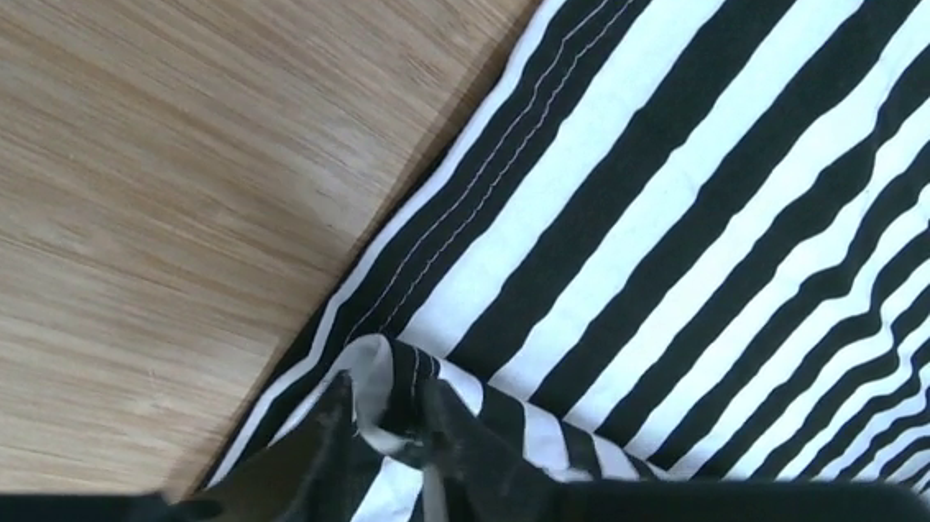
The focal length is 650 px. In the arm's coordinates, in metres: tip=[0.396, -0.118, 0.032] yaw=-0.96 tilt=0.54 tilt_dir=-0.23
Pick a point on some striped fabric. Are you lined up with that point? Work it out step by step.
Striped fabric: pixel (658, 263)
Where the gripper would land: (391, 386)
Gap right in the image ≈ 0.091 m
Gap up in the image ≈ 0.007 m
Image right, in the arm's axes = (cos(yaw), sin(yaw)) = (cos(-0.96), sin(-0.96)) = (0.574, -0.819)
Image up, in the arm's axes = (-sin(yaw), cos(yaw)) = (0.819, 0.574)
Move = gap right × image right + gap up × image up = 0.091 × (0.574, -0.819) + 0.007 × (0.819, 0.574) = (0.058, -0.071) m
Target = tip + move = (0.396, -0.118) + (0.058, -0.071) = (0.454, -0.189) m
Length of the move = √(0.058² + (-0.071)²) = 0.092 m
Lined up (within 0.02 m)? 0.092 ≥ 0.02, so no
